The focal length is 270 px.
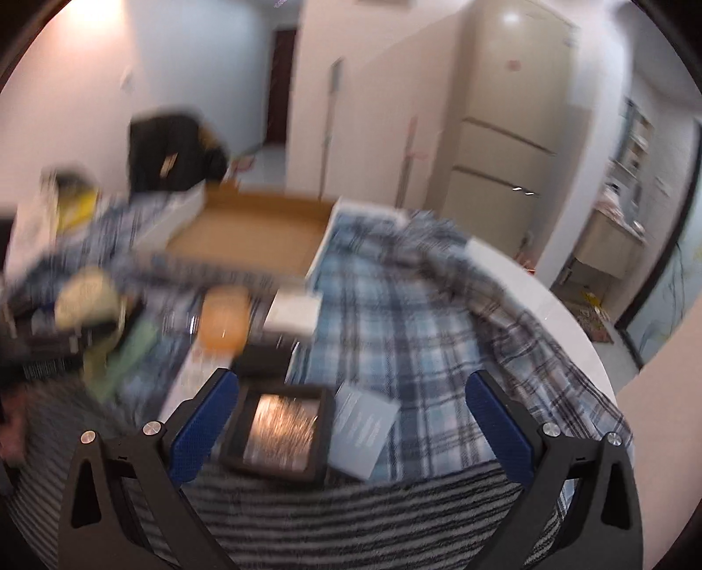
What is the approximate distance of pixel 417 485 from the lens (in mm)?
133

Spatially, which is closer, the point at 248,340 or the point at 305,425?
the point at 305,425

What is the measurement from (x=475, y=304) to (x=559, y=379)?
0.134 metres

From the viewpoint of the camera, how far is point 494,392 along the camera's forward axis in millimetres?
83

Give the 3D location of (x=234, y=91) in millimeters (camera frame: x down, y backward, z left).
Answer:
(-2512, -2442, 1447)

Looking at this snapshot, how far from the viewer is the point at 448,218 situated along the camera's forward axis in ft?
4.170

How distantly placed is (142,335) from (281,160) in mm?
3532

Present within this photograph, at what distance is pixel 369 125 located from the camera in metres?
1.403

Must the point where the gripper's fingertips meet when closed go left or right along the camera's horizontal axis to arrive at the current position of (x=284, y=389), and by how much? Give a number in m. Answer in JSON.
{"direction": "left", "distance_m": 0.047}

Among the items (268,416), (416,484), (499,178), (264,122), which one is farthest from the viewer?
(264,122)

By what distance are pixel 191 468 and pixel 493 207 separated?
4.747 feet

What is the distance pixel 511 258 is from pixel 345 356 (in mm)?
1487

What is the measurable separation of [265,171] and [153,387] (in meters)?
3.143

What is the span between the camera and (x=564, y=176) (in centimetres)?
110.0

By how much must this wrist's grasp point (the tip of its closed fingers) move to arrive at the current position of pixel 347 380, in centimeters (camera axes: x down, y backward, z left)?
(3.7, -8.9, 0.3)

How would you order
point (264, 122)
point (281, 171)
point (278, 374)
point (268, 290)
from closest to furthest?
point (278, 374), point (268, 290), point (281, 171), point (264, 122)

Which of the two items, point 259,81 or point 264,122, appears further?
point 264,122

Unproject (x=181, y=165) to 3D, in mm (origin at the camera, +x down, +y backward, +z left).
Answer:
(-695, -1144, 917)

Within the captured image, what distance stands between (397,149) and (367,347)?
5.150 feet

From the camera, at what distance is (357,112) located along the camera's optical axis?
4.463ft

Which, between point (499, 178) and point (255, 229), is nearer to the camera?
point (255, 229)

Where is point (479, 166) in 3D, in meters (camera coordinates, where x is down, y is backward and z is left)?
(-0.594, -1.063, -0.610)

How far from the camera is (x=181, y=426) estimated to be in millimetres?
64

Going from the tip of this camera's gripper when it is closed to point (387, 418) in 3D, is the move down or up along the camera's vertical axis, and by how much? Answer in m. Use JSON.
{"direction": "down", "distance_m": 0.053}

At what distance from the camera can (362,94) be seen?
1.281 m

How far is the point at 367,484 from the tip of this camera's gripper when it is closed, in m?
0.083

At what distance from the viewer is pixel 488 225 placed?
49.20 inches
